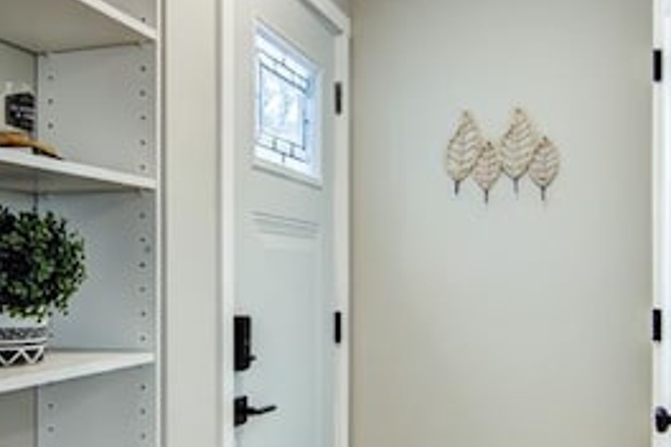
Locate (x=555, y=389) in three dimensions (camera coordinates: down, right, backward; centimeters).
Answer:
(56, 72, -288)

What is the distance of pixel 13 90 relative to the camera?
1.45 meters

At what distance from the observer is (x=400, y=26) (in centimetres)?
310

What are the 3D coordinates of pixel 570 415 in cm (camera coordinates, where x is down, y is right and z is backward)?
(64, 77, -286)

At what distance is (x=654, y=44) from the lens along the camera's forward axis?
9.25 ft

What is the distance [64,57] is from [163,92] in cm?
23

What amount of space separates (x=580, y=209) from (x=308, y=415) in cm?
111

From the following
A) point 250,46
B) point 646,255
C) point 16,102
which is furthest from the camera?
point 646,255

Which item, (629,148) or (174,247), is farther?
(629,148)

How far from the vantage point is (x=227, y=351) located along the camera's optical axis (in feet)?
6.58

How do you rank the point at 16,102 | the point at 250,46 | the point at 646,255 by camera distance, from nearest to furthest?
the point at 16,102
the point at 250,46
the point at 646,255

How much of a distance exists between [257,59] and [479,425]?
1.45 meters

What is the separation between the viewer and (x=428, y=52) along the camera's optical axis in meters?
3.07

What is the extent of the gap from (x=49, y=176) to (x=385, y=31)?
1864mm

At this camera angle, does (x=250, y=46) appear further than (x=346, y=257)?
No

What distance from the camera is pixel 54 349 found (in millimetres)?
1708

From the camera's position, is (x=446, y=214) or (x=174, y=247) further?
(x=446, y=214)

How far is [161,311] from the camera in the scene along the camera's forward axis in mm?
1725

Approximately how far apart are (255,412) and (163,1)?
1.05 meters

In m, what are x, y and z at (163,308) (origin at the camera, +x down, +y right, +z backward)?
(0.18, -0.36, -1.74)

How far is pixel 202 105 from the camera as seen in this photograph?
1.95m

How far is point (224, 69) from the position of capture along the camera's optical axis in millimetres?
2049

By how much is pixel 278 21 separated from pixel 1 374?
5.05 feet
